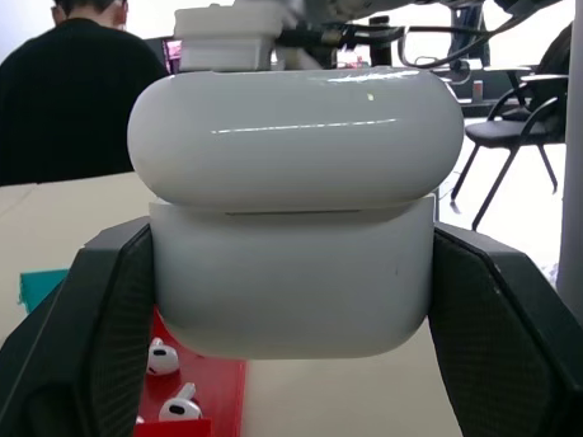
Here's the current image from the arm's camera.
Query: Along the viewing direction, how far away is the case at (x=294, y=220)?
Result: It's roughly 0.084 m from the lens.
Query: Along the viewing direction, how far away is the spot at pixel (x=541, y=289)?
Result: It's roughly 0.071 m from the lens.
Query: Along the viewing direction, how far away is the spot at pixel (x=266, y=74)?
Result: It's roughly 0.084 m from the lens.
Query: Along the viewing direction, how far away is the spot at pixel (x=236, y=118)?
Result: It's roughly 0.077 m from the lens.
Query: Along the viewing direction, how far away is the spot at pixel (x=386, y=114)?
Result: It's roughly 0.077 m from the lens.
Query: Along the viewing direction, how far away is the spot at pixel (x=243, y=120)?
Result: It's roughly 0.077 m from the lens.
